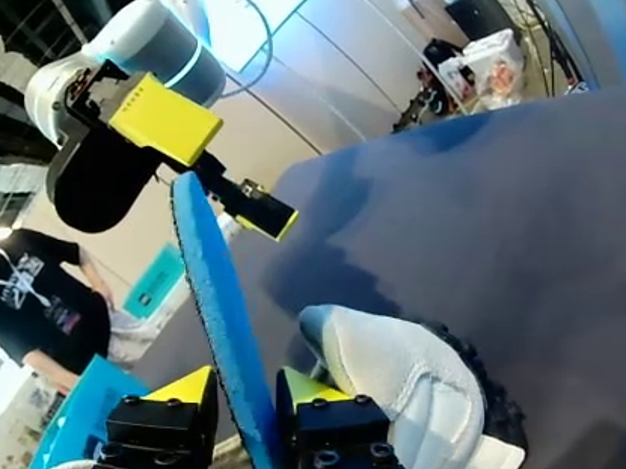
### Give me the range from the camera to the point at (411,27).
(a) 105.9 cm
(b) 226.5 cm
(b)

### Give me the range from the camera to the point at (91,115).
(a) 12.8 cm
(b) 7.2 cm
(a)

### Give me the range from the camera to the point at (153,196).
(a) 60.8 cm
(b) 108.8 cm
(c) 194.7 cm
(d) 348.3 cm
(c)

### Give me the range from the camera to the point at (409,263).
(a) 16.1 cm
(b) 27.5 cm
(b)

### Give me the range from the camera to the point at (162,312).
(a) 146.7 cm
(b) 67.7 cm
(a)

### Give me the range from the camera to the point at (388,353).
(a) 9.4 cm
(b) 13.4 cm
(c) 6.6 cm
(a)

